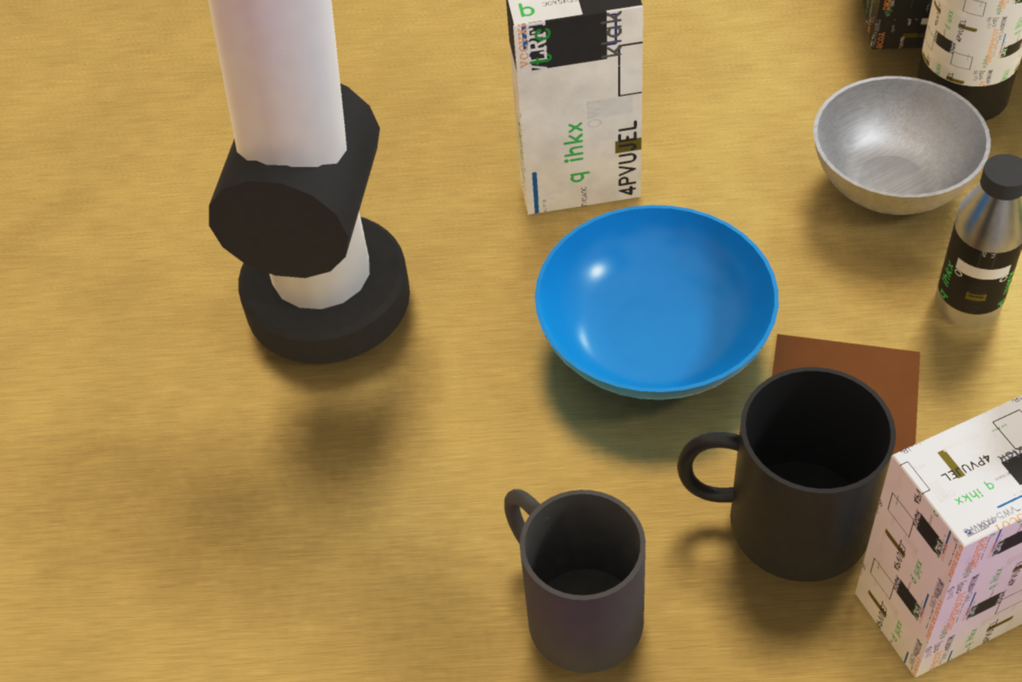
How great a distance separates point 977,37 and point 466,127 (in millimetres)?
409

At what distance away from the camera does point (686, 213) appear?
1060 mm

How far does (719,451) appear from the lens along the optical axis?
98.3cm

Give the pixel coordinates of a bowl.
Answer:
(656,301)

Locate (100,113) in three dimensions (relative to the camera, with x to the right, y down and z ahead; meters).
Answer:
(-0.353, -0.195, 1.234)

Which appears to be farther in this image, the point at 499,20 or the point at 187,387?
the point at 499,20

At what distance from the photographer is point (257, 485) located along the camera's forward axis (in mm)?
989

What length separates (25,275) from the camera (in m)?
1.123

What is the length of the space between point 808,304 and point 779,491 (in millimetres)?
247

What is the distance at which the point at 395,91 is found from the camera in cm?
122.8

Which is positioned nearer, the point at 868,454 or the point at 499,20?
the point at 868,454

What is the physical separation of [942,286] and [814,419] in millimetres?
176

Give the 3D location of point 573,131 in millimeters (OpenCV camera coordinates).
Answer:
(47, -156, 1066)

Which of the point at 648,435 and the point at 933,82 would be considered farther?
the point at 933,82

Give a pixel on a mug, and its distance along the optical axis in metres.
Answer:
(806, 450), 0.957 metres

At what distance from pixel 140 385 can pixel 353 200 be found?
22.9cm

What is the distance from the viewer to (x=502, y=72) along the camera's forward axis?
1.234 metres

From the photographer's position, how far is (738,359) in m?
1.005

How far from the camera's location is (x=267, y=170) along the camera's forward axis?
92.0 centimetres
